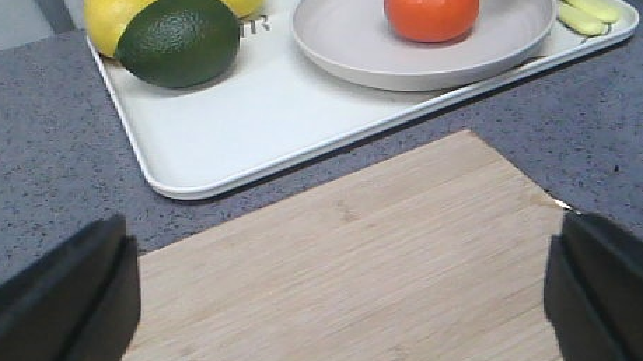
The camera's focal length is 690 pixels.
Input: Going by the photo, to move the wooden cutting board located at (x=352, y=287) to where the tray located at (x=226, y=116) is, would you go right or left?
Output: Left.
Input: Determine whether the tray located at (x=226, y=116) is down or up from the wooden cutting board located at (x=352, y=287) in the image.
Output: Up.
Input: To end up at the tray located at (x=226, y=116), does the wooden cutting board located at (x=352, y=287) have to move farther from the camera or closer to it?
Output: Farther.
